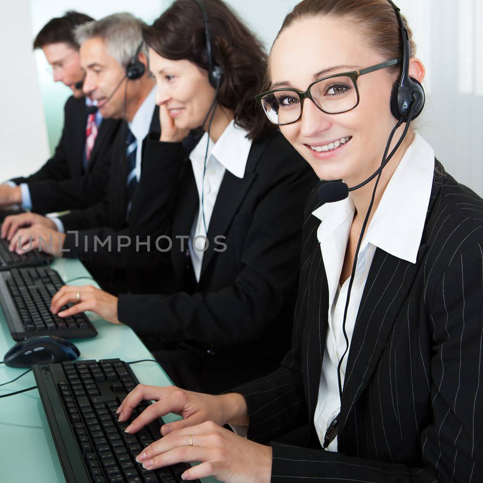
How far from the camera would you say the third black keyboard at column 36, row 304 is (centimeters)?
It's roughly 152 cm from the lens.

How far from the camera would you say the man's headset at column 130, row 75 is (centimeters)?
It's roughly 211 cm from the lens.

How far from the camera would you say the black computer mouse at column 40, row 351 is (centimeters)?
It's roughly 134 cm from the lens.

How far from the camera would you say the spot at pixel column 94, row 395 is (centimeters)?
It's roughly 123 cm from the lens.

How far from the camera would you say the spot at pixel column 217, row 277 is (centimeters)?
It's roughly 163 cm from the lens.

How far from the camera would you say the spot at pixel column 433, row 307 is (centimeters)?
It's roughly 108 cm from the lens.

